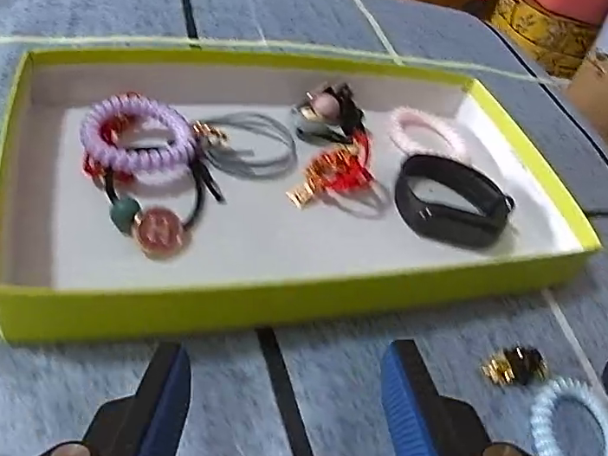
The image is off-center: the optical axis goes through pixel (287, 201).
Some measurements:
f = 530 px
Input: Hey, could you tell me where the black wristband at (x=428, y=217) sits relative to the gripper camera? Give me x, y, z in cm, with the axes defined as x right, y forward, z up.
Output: (6.9, 24.5, 0.0)
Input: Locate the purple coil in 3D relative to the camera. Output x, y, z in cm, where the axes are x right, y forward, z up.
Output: (-6.7, 24.9, 5.4)
